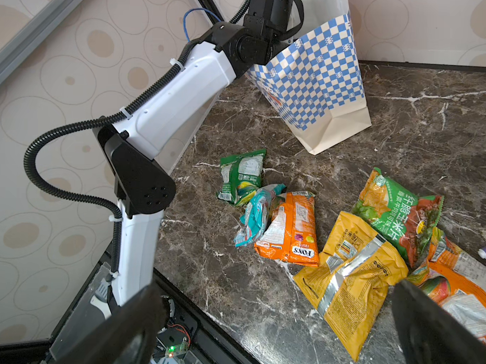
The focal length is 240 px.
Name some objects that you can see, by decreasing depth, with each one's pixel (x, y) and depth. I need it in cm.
green snack bag: [241, 173]; 60.6 cm
blue snack bag: [255, 219]; 47.9 cm
orange snack bag: [290, 237]; 47.2 cm
green snack bag: [405, 219]; 42.4 cm
yellow snack bag: [349, 286]; 39.6 cm

